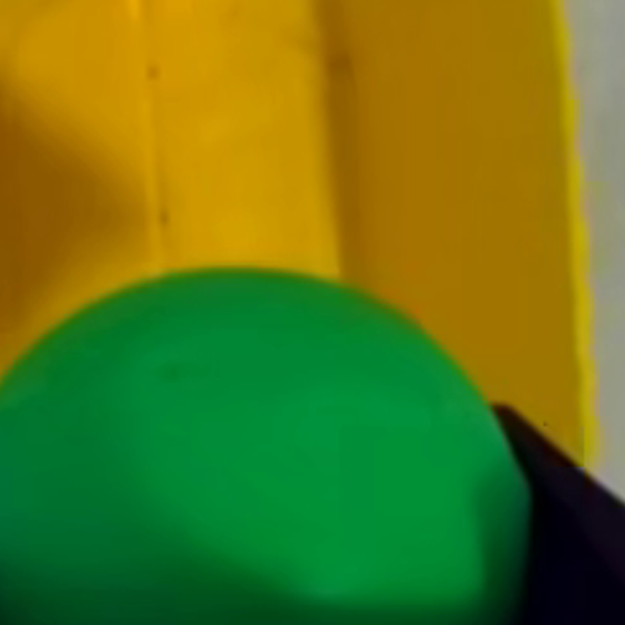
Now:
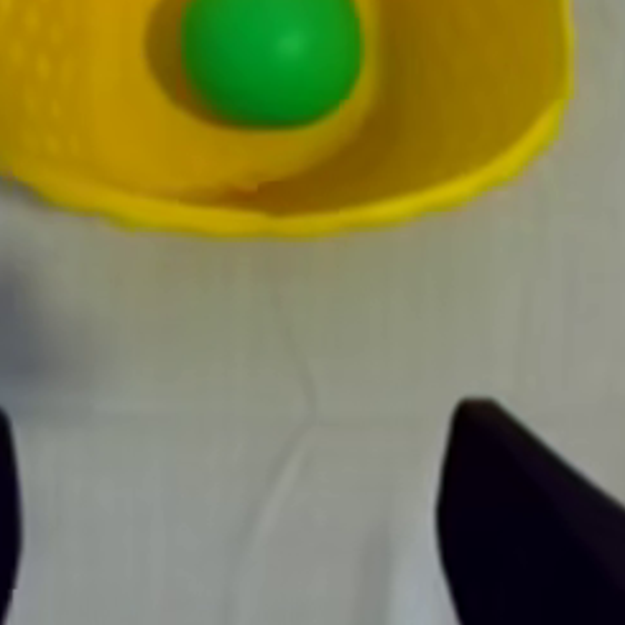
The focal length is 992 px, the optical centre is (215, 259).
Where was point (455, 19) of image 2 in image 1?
[444, 315]
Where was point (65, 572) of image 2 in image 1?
out of view
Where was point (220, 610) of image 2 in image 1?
out of view
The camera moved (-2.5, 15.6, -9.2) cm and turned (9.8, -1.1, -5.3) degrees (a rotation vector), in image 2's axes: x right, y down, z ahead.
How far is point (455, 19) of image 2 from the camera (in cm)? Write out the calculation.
Same point in image 1: (444, 315)
Lens distortion: too large to triangulate
Depth ≈ 35.2 cm
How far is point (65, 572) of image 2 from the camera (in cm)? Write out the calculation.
Same point in image 1: out of view, so can't triangulate
Depth ≈ 38.7 cm
